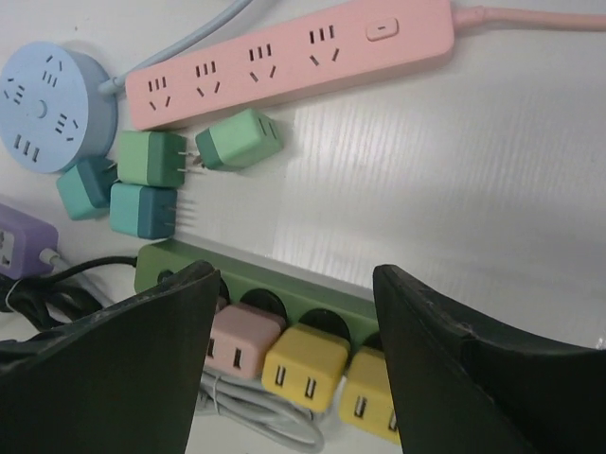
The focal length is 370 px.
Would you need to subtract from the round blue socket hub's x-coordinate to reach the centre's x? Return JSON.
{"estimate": "no"}

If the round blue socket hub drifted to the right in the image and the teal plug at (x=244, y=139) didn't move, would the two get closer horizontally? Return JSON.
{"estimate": "yes"}

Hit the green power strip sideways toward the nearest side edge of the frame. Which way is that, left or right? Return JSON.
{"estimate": "left"}

